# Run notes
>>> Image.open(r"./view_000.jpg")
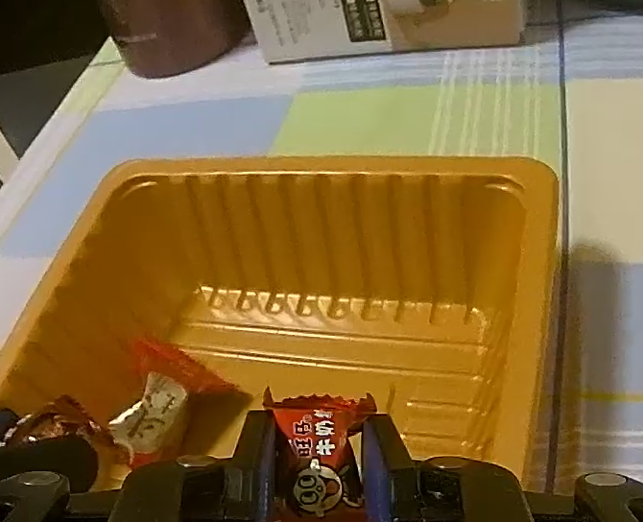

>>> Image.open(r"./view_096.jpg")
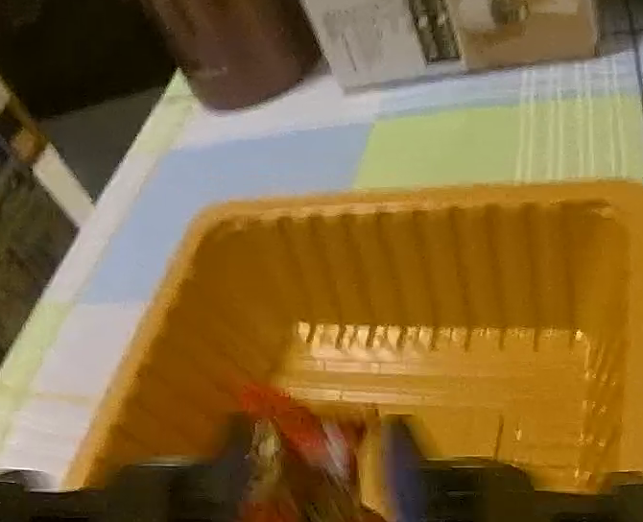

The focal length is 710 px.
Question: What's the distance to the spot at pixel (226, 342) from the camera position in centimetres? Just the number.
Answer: 33.2

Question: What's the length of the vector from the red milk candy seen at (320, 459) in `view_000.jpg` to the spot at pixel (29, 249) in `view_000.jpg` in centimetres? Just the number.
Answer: 35.7

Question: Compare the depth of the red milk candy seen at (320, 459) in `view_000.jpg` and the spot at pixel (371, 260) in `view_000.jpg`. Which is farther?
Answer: spot at pixel (371, 260) in `view_000.jpg`

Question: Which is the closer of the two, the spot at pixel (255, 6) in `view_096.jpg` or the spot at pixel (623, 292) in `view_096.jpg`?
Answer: spot at pixel (623, 292) in `view_096.jpg`

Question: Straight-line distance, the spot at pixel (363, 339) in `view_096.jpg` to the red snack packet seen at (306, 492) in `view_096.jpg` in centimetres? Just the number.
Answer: 9.2

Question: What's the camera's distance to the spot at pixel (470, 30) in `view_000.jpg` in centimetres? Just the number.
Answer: 43.9

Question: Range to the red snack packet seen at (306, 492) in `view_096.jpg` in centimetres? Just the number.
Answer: 27.3

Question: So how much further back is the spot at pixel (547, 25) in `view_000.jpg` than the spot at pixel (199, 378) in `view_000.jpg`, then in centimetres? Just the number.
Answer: 14.8

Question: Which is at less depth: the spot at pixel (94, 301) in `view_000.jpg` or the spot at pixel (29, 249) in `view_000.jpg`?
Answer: spot at pixel (94, 301) in `view_000.jpg`

